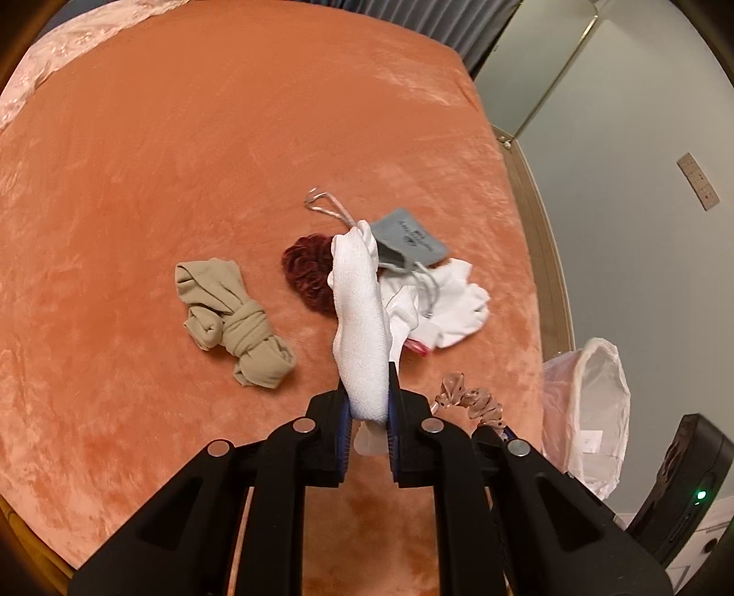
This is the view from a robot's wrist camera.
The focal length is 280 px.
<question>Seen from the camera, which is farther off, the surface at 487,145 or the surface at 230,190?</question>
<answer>The surface at 487,145</answer>
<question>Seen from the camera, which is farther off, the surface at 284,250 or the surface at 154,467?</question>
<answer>The surface at 284,250</answer>
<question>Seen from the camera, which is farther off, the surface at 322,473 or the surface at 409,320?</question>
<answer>The surface at 409,320</answer>
